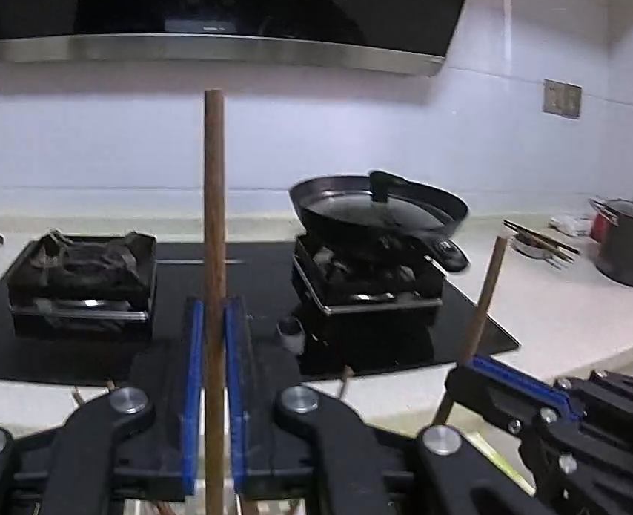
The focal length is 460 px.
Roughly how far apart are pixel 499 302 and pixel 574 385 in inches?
25.36

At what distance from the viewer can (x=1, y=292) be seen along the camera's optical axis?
1.934 feet

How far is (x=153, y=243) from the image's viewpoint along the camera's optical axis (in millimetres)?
735

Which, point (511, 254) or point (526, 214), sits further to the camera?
point (526, 214)

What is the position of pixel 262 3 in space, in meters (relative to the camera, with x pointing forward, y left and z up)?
(0.698, 0.079, 0.435)

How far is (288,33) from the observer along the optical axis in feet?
2.49

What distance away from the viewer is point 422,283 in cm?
72.7

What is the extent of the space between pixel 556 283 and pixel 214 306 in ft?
3.04

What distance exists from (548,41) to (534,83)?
0.14 metres

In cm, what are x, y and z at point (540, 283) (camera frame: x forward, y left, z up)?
(87.0, -47.0, -6.4)

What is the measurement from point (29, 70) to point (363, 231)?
727mm

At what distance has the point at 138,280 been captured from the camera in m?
0.61

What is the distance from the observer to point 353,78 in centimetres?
94.2

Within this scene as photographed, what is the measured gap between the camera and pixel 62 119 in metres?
0.79

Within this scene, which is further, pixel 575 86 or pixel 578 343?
pixel 575 86

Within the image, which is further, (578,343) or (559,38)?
(559,38)

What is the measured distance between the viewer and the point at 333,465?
2.75 inches

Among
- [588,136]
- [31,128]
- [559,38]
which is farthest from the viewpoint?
[588,136]

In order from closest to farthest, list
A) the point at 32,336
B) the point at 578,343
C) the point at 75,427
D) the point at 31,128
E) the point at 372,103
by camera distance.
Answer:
the point at 75,427, the point at 32,336, the point at 578,343, the point at 31,128, the point at 372,103

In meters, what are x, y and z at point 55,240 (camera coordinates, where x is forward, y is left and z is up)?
(0.661, 0.423, 0.019)

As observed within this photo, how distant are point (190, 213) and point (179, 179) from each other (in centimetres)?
7.9

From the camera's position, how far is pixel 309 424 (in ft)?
0.26

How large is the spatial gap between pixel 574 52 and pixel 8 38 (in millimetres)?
1425
